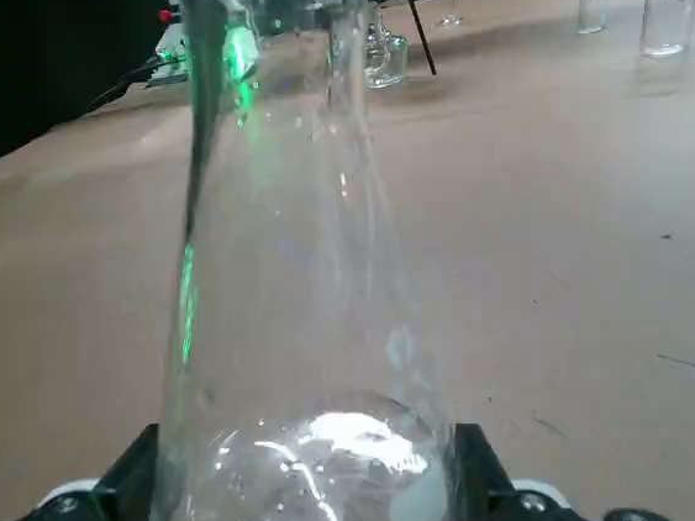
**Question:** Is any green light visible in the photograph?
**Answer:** Yes, green light is visible in the photograph.

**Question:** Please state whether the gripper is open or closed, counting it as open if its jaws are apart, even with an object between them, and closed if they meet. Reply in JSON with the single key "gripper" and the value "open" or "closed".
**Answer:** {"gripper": "open"}

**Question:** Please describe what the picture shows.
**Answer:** The picture shows a large, clear glass vessel between the black jaws of a gripper, above a pale brown surface with other clear glassware and a green light in the background.

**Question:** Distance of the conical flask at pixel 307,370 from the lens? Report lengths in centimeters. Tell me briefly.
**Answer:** Approximately 20.4cm.

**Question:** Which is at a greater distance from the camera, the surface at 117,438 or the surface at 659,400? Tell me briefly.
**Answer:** Looks like the surface at 117,438.

